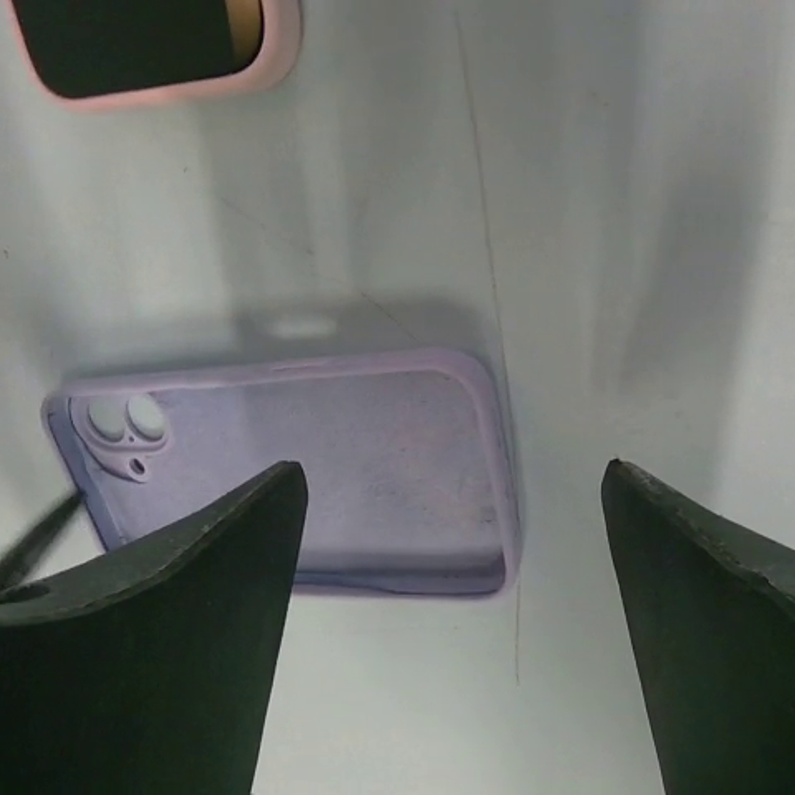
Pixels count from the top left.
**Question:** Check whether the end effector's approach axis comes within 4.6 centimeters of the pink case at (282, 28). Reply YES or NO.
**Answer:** NO.

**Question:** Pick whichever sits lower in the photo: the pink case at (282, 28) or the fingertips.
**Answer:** The fingertips are lower in the photo.

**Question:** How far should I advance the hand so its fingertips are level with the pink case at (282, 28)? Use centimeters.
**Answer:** Approx. 6.7 centimeters.

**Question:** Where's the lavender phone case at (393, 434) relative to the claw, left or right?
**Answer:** Left, as far as I can tell.

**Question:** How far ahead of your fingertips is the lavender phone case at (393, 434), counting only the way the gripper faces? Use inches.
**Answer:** That'd be 1.0 inches.

